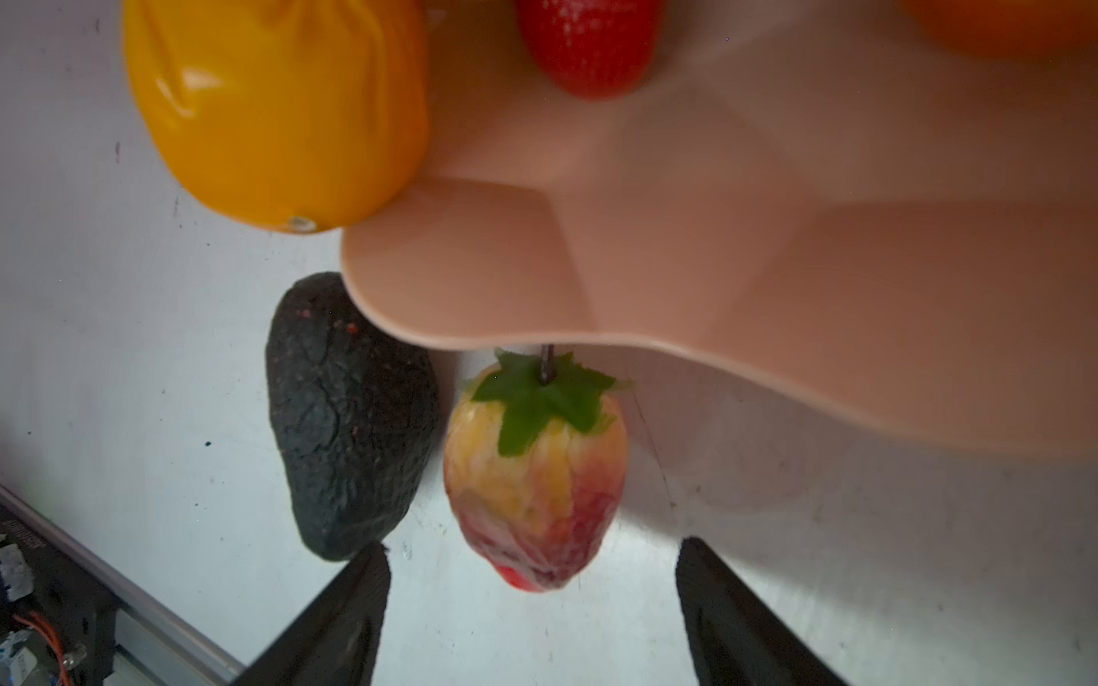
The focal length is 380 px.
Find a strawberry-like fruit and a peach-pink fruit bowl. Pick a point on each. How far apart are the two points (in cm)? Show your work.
Strawberry-like fruit: at (535, 481), depth ≈ 8.7 cm
Peach-pink fruit bowl: at (712, 267), depth ≈ 8.0 cm
Gap across the image ≈ 5.8 cm
Depth gap = 8.7 − 8.0 = 0.7 cm
Total distance = √(gap across the image² + depth gap²) = √(5.8² + 0.7²) = 5.8 cm
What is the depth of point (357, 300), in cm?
7.5
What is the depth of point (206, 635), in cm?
21.4
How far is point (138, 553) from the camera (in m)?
0.231
